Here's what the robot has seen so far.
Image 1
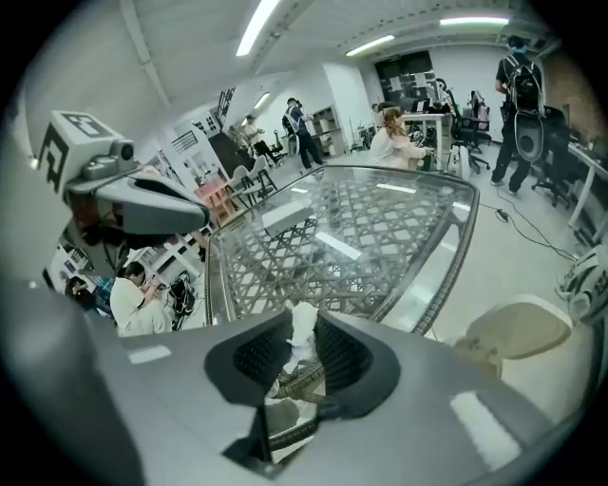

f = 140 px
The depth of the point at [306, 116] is 8 feet.
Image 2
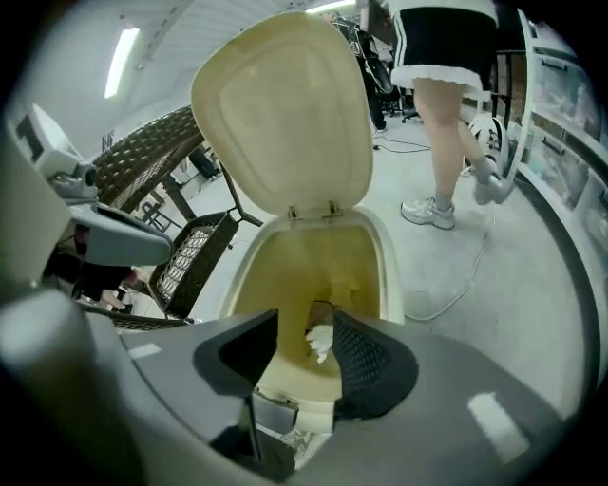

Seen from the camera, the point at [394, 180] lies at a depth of 3 feet.
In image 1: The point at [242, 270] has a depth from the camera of 1 foot.
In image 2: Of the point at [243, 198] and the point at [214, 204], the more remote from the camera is the point at [214, 204].
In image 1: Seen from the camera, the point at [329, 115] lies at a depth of 9 feet.
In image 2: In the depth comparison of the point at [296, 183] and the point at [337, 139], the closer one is the point at [337, 139].
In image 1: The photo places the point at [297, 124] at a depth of 8 feet.
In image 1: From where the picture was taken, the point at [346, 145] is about 10 feet away.
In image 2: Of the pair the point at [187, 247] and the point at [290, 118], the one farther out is the point at [187, 247].
